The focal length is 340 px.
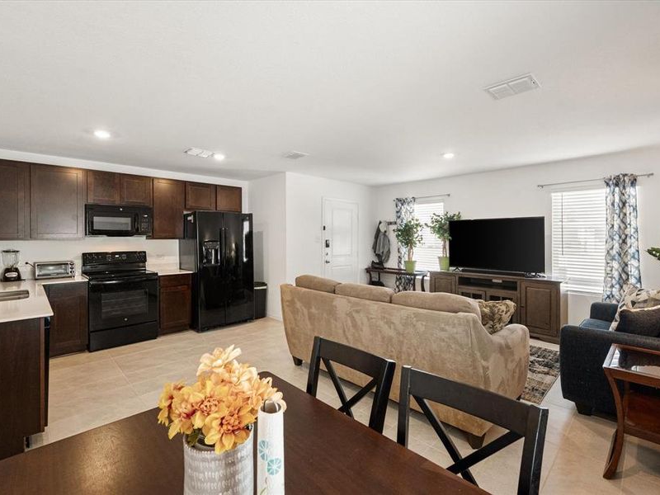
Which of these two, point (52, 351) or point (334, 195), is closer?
point (52, 351)

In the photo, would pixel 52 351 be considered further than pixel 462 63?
Yes

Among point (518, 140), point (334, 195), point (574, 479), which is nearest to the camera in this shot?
point (574, 479)

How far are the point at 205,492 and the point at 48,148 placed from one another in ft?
15.6

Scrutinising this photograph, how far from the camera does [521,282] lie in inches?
190

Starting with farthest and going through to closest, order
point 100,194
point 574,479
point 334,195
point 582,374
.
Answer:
point 334,195
point 100,194
point 582,374
point 574,479

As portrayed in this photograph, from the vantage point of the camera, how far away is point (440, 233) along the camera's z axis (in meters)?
5.80

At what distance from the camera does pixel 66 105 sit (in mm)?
2734

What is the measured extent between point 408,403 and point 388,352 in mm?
1407

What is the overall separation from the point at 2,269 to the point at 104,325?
1.35 meters

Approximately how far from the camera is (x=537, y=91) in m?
2.55

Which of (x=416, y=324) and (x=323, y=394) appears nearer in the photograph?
(x=416, y=324)

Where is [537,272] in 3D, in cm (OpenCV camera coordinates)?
(290, 35, 477)

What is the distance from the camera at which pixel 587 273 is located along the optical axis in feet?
15.5

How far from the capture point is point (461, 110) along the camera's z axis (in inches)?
114

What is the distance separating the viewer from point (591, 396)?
2.61 meters

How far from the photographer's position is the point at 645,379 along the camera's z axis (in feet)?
6.21

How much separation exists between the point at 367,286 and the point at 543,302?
3.13 meters

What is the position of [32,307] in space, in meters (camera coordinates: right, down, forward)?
(-2.09, 0.42, 2.39)

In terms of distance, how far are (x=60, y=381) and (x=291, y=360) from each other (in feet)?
7.43

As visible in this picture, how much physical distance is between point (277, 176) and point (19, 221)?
3.36 meters

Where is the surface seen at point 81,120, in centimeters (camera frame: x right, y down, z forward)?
(-225, -115, 307)

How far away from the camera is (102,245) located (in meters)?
4.78
